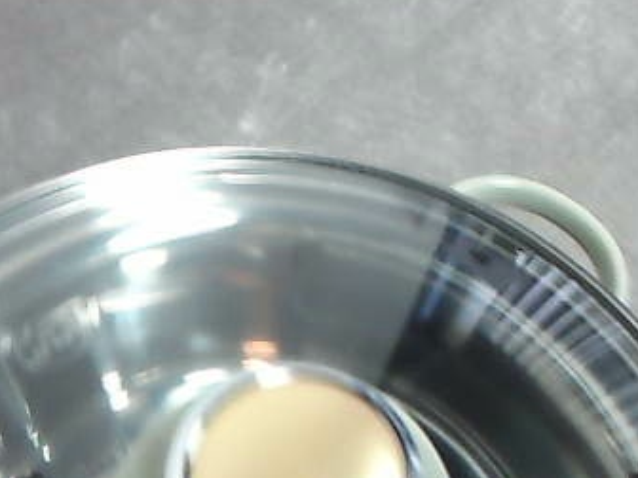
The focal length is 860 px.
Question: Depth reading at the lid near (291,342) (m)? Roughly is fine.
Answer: Estimated at 0.28 m.

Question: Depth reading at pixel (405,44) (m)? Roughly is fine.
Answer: Estimated at 0.50 m.

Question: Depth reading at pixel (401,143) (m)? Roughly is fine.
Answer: Estimated at 0.46 m.

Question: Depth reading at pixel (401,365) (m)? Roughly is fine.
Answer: Estimated at 0.28 m.

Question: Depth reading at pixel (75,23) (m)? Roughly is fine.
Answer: Estimated at 0.48 m.

